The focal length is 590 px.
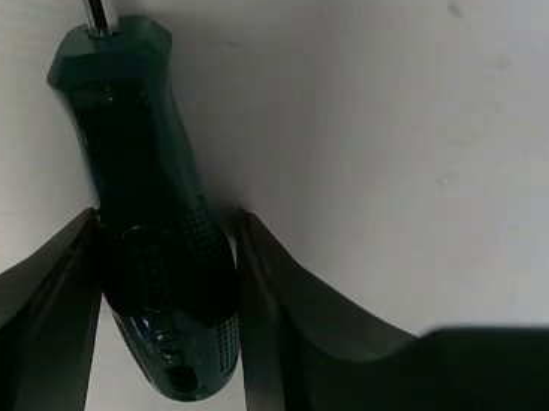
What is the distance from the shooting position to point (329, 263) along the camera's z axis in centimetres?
16.6

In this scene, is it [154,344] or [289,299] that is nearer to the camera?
[289,299]

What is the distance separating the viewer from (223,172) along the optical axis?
141 millimetres

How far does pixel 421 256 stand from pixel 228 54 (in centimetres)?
8.2

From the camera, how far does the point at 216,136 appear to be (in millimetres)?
133

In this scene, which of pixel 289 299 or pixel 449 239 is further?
pixel 449 239

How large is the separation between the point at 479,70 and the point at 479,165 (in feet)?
0.089

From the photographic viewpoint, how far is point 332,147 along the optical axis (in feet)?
0.455

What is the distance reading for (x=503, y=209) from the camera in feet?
0.516

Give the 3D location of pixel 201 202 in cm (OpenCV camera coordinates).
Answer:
(-1.6, -0.1, 12.9)

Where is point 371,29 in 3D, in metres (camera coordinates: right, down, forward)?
(0.019, -0.035, 0.118)

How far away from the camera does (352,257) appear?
0.165 m

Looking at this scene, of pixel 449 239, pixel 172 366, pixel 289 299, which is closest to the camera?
pixel 289 299

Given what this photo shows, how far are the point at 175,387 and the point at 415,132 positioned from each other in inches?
3.34

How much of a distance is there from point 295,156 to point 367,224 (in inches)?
1.21

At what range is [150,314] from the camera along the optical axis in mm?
132

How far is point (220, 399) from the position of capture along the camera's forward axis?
0.693 feet
